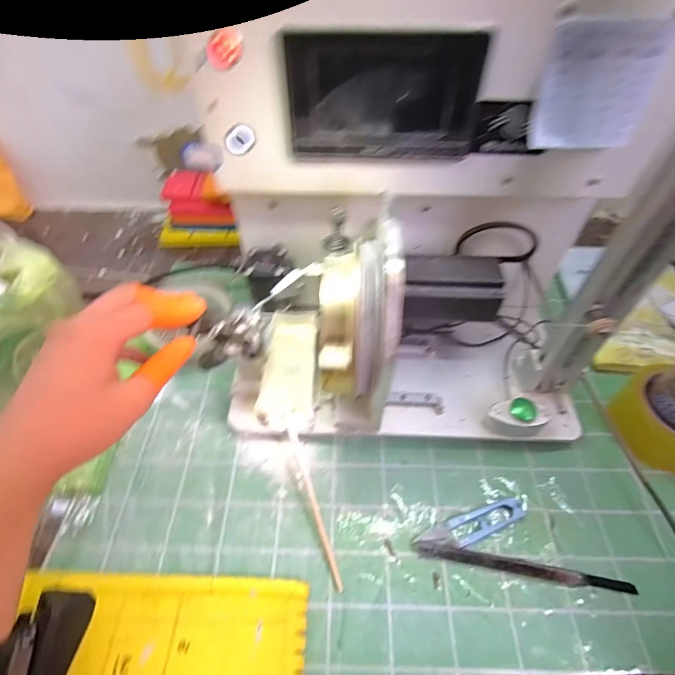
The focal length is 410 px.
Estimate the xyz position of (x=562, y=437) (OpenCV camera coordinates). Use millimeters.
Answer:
(219, 97, 398)

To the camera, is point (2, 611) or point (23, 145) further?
point (23, 145)

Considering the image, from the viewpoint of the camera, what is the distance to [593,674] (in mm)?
302

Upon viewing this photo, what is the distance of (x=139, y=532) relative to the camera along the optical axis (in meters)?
0.360

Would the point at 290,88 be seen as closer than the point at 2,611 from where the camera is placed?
No

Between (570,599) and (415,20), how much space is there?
0.437m

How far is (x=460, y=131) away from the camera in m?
0.302

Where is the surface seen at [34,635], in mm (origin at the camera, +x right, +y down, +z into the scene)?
(-185, 182, 250)

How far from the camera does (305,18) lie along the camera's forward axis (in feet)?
0.843

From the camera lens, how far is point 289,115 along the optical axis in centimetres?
29.8

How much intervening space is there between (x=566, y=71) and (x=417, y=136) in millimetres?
101

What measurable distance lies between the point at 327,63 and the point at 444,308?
25.7 cm

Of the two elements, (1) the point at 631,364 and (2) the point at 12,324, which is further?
(1) the point at 631,364

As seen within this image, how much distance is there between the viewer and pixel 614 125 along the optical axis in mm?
292

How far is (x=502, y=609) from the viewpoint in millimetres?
326

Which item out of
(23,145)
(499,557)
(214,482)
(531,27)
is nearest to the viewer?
(531,27)

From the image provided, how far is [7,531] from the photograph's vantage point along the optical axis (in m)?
0.227

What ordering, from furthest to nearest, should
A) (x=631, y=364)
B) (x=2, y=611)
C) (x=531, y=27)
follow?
(x=631, y=364)
(x=531, y=27)
(x=2, y=611)

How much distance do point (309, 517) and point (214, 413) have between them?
0.483 feet

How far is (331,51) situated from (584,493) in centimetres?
42.7

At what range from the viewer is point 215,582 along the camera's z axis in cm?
32.2

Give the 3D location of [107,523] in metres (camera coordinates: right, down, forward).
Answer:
(-0.204, 0.165, 0.363)

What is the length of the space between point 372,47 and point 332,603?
40.8cm
